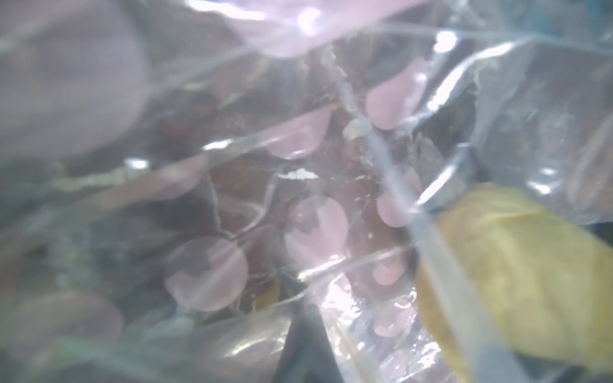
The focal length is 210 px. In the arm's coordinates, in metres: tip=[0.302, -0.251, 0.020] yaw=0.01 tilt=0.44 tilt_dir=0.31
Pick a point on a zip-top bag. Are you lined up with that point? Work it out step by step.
Zip-top bag: at (298, 166)
Where the gripper would land: (302, 304)
Error right in the image: about -0.001 m
Error up in the image: about 0.061 m
Image right, in the arm's axes = (cos(yaw), sin(yaw)) = (cos(0.01), sin(0.01)) = (1.000, 0.010)
Image up, in the arm's axes = (-sin(yaw), cos(yaw)) = (-0.010, 1.000)
Move = error right * image right + error up * image up = -0.001 * (1.000, 0.010) + 0.061 * (-0.010, 1.000) = (-0.002, 0.061) m
Goal = tip + move = (0.302, -0.251) + (-0.002, 0.061) = (0.300, -0.190) m
Length of the move = sqrt((-0.002)^2 + 0.061^2) = 0.061 m
Lined up (within 0.02 m)? 0.061 >= 0.02, so no
